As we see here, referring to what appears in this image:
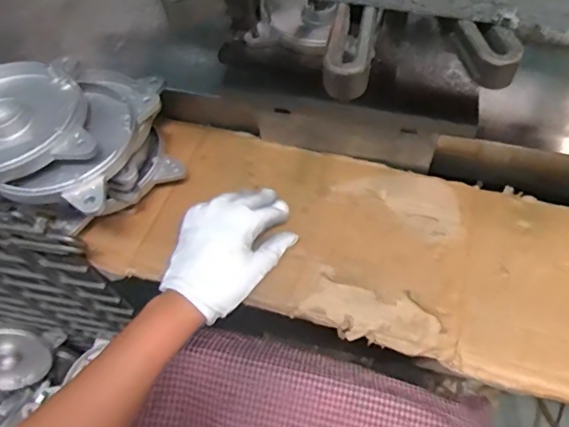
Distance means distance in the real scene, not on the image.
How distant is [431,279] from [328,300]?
0.356 ft

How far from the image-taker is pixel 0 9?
58.3cm

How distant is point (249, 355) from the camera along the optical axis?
0.679 m

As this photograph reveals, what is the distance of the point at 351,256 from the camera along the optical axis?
525mm

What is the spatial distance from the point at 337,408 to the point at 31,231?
41.8cm

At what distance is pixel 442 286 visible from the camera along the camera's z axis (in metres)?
0.498

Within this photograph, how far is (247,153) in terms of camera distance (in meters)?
0.602

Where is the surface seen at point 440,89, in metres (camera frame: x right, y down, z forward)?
(0.173, -0.137, 0.517)

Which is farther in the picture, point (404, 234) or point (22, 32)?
point (22, 32)

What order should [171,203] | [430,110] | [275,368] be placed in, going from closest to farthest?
[430,110]
[171,203]
[275,368]

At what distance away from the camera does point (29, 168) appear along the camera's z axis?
1.461 feet

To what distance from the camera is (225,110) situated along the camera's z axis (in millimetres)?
620

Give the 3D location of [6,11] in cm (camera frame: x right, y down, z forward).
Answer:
(-33.3, -24.4, 59.5)

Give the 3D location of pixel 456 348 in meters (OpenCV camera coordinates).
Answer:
(0.163, 0.127, 0.464)

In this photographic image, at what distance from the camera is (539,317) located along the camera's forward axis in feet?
1.564

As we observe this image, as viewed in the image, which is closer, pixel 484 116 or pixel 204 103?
pixel 484 116

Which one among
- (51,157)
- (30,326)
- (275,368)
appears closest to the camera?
(51,157)

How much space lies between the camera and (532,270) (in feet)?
1.633

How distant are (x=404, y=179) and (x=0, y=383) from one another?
0.768 m

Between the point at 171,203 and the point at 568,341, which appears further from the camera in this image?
the point at 171,203

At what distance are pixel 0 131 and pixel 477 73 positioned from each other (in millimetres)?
417

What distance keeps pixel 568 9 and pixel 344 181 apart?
0.321m

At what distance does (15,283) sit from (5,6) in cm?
34.3
